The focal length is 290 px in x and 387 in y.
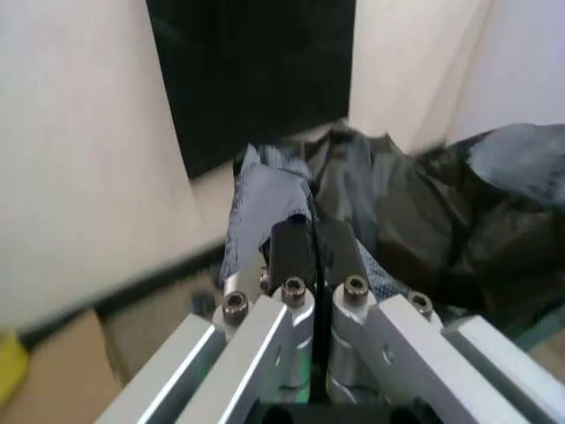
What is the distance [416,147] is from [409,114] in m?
0.119

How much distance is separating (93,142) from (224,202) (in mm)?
238

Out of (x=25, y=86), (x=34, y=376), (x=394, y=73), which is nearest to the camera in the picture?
(x=25, y=86)

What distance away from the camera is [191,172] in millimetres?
454

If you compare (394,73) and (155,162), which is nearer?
(155,162)

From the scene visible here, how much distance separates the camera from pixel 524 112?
62.6cm

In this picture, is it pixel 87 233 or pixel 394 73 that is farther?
pixel 394 73

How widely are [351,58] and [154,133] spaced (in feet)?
1.123

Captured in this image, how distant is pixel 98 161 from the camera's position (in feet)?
1.386

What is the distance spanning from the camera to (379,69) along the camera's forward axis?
58.2cm

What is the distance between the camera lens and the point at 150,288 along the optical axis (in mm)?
572

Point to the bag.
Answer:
[424,221]

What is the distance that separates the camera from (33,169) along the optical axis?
0.390 metres

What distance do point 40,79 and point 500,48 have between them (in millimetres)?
865

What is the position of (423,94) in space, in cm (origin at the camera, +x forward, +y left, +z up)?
(68.8, -34.5, 21.5)

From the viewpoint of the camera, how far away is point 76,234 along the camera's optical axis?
0.463 meters

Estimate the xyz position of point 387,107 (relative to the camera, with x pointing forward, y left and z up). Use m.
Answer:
(0.650, -0.243, 0.182)

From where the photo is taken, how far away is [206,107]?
16.44 inches
